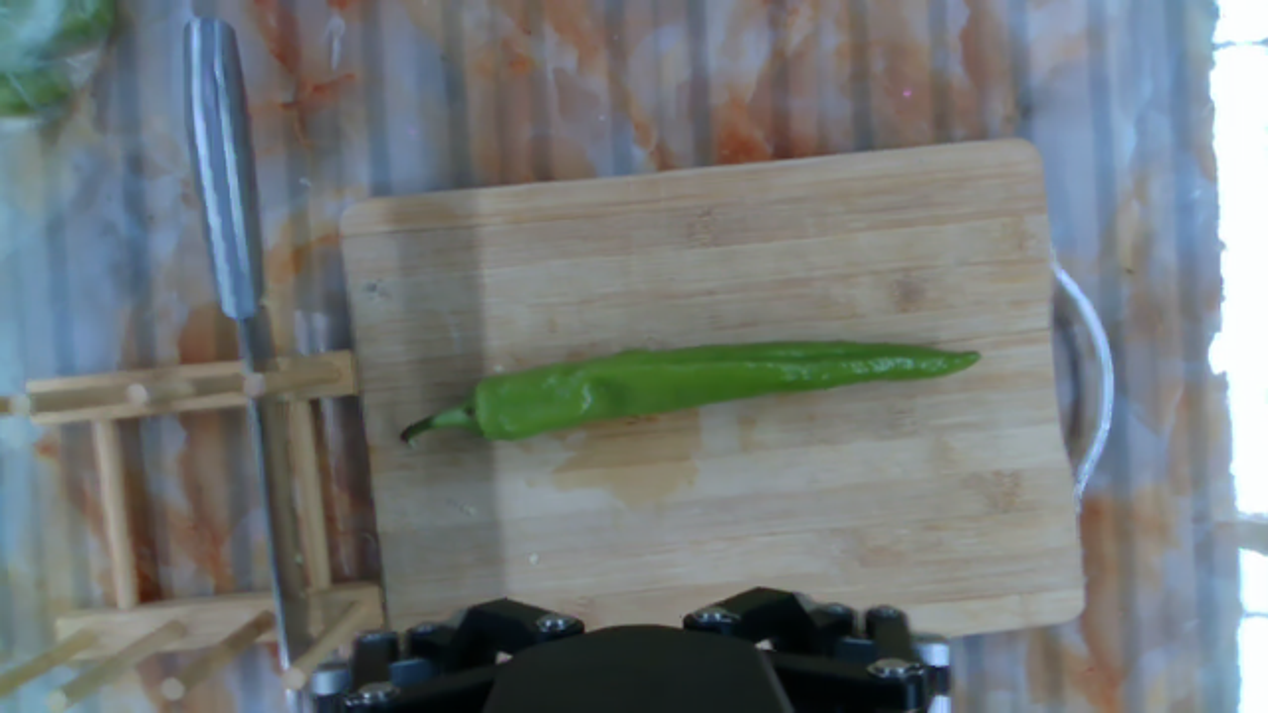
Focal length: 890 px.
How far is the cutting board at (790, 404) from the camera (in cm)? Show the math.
Physical size ≈ 33.2 cm
Edge pixels: (371, 443), (1052, 381)
Size in the image = √((1052 − 371)² + (443 − 381)²) = 684 px
Distance from the camera = focal length × physical size ÷ size in the image = 890 × 33.2 ÷ 684 = 43.2 cm
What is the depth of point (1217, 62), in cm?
45.3
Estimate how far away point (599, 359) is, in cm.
40.9
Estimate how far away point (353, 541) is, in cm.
44.6
